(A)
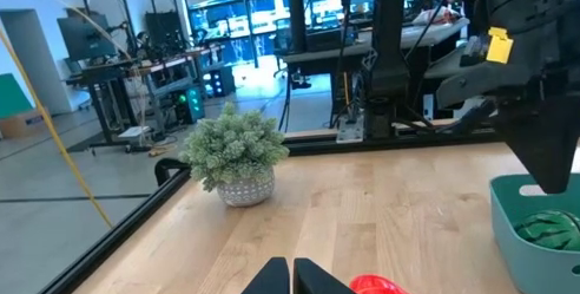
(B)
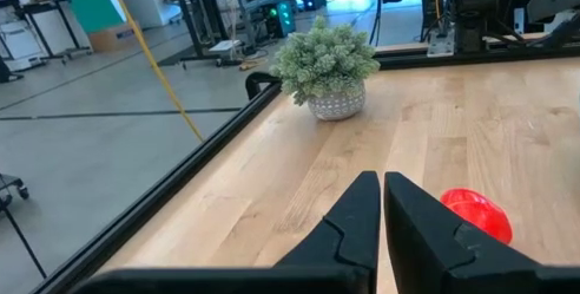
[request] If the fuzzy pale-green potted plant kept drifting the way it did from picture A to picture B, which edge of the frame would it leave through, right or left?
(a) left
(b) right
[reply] (b) right
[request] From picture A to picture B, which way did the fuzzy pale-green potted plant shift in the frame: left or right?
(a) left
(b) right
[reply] (b) right
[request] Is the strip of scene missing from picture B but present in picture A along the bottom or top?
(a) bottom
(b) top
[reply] (b) top
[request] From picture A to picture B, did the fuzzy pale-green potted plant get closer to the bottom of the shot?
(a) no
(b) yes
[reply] (a) no
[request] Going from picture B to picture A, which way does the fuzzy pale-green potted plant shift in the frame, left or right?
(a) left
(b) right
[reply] (a) left
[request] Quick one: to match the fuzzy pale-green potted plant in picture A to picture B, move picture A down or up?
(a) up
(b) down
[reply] (a) up
